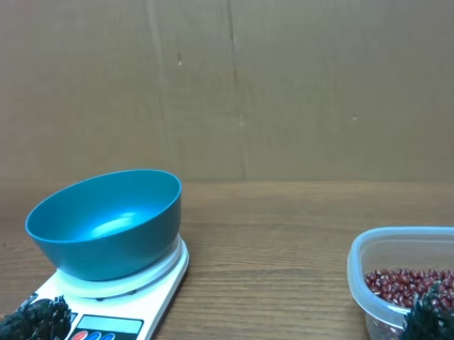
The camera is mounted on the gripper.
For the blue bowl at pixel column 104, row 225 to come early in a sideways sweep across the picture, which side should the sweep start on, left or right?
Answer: left
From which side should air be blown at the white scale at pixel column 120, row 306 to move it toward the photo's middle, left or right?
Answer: left
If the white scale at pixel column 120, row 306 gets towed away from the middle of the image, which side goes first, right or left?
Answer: left
